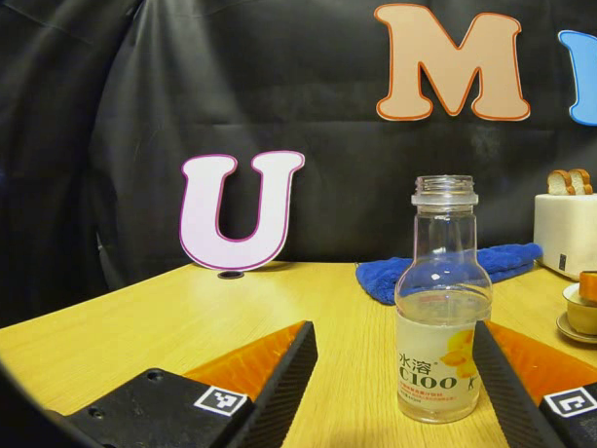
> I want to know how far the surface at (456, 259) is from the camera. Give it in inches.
approx. 5.9 inches
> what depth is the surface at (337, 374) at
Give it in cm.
approx. 25.3 centimeters
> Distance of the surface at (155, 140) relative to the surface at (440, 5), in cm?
approx. 81.0 centimeters
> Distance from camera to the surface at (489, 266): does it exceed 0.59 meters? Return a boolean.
false
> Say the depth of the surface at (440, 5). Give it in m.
approx. 0.505 meters
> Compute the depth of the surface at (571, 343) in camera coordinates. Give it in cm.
approx. 20.0 centimeters
